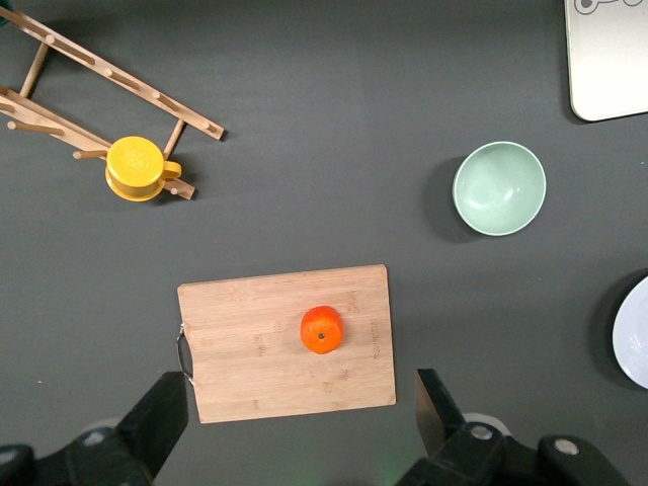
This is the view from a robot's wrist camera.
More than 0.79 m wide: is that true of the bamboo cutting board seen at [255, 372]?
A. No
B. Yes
A. No
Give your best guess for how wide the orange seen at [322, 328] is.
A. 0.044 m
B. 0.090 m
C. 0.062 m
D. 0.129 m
C. 0.062 m
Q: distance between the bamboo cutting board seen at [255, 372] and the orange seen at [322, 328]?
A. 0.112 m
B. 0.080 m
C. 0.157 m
C. 0.157 m
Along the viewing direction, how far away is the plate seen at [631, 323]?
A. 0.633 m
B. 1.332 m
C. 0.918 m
A. 0.633 m
